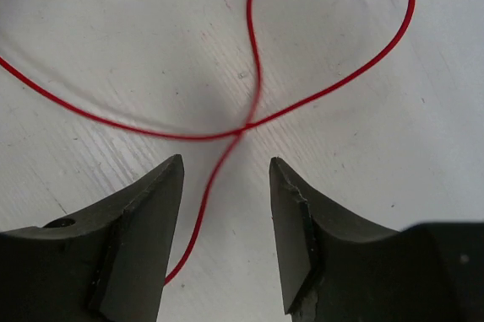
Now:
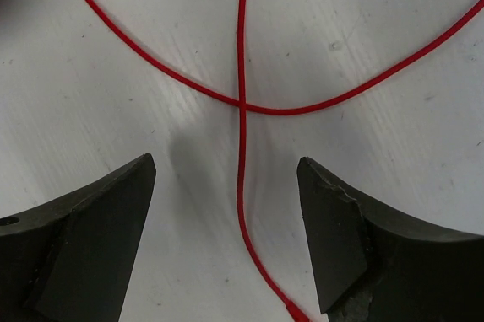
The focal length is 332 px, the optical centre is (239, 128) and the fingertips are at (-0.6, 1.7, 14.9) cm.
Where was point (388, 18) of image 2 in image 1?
[278, 51]
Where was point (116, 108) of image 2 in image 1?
[61, 148]
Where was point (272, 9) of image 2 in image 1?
[189, 51]
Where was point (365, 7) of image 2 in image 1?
[260, 44]
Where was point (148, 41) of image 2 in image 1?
[87, 87]
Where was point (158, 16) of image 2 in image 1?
[94, 65]
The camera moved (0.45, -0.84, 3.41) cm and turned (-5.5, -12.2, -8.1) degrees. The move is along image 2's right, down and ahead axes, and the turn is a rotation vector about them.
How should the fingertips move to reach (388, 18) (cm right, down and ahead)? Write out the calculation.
Match in image 1: (278, 51)
Lens distortion: small, but there's too little parallax to triangulate reliably
Depth ≈ 14.1 cm
Right of the camera = (x − centre x) × depth / focal length = (388 − 239) × 14.1 / 332 = 6.3 cm
Down from the camera = (y − centre y) × depth / focal length = (18 − 128) × 14.1 / 332 = -4.7 cm
From the fingertips = (right, down, depth) − fingertips = (6.3, -4.7, 14.1) − (-0.6, 1.7, 14.9) = (6.9, -6.4, -0.8) cm
Between the fingers? no
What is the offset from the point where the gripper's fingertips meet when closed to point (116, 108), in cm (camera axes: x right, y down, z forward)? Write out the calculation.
Match in image 1: (61, 148)
Lens distortion: small
Without the rotation = (61, 148) rotated by (5.5, 12.2, 8.1) degrees = (145, 97)
Parallax in x = 145 − 116 = 29 px
Pixels from centre = 145 − 239 = -94 px
Depth = (focal length × move right − pixels from centre × move ahead) / parallax = (332 × 0.45 − (-94) × 3.41) / 29 = (149.4 − (-320.54)) / 29 = 469.94 / 29 = 16.2 cm
Right of the camera = (x − centre x) × depth / focal length = (116 − 239) × 16.2 / 332 = -6.0 cm
Down from the camera = (y − centre y) × depth / focal length = (108 − 128) × 16.2 / 332 = -1.0 cm
From the fingertips = (right, down, depth) − fingertips = (-6.0, -1.0, 16.2) − (-0.6, 1.7, 14.9) = (-5.4, -2.7, 1.3) cm
Between the fingers? no
